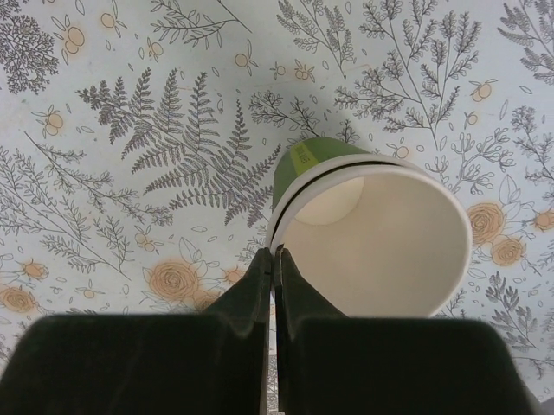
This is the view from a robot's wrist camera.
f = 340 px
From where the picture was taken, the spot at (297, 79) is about 23.5 centimeters away.
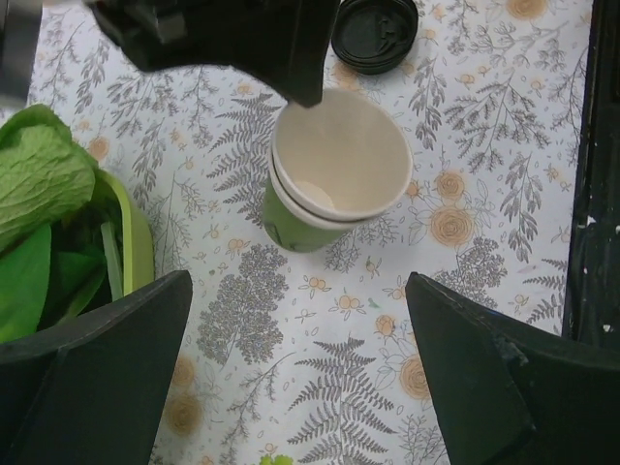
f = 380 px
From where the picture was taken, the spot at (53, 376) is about 6.8 centimeters away.
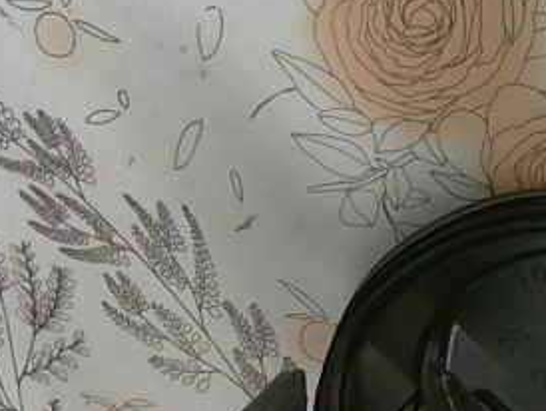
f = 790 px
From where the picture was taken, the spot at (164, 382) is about 20.2 centimeters away.
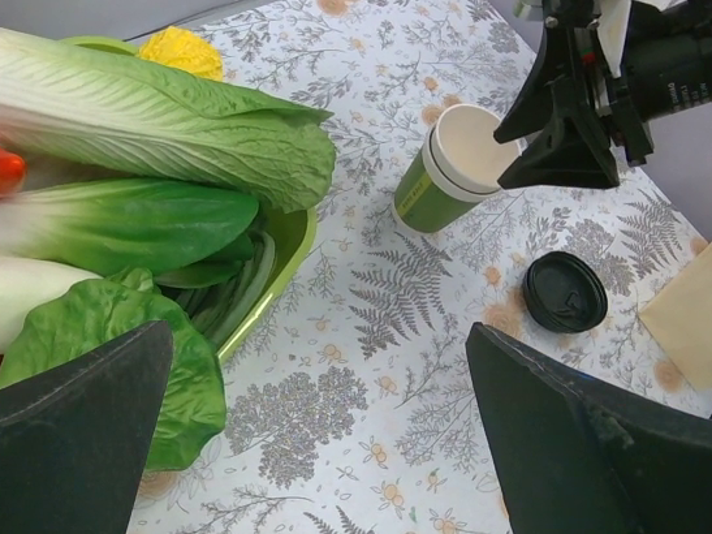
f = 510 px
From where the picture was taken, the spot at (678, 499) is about 6.4 centimeters away.
